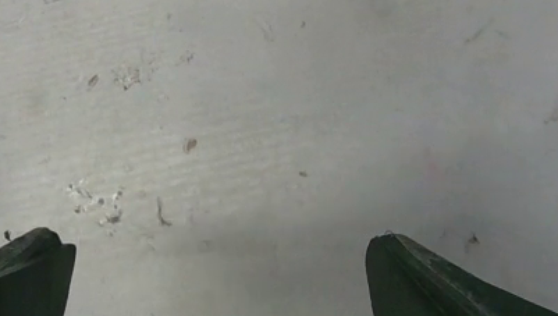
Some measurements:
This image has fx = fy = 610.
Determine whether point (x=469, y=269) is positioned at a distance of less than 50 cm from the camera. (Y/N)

Y

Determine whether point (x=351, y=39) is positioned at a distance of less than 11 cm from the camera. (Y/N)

N

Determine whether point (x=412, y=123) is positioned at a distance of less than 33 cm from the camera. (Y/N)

Y

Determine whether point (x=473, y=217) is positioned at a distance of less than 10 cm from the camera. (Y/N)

N

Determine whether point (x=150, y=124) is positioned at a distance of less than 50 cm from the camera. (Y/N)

Y

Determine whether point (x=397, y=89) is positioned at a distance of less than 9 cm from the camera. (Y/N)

N

